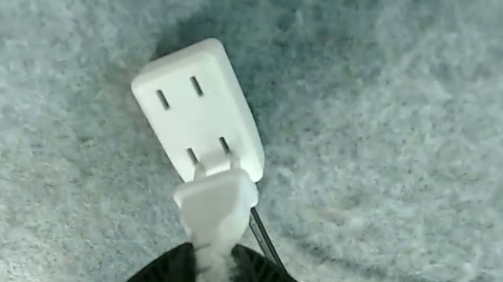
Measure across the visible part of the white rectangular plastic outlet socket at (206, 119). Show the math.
Real size ≈ 3.2 cm
Edge pixels: (159, 139), (247, 103)
Size in pixels = √((247 - 159)² + (139 - 103)²) = 95 px
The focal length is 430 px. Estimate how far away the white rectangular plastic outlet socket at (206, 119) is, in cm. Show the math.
Depth = focal length × real size / size in pixels = 430 × 3.2 / 95 = 14.5 cm
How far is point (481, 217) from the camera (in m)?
0.172
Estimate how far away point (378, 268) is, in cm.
18.7
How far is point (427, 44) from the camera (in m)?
0.142
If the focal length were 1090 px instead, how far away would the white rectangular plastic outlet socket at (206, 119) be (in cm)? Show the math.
Depth = focal length × real size / size in pixels = 1090 × 3.2 / 95 = 36.7 cm
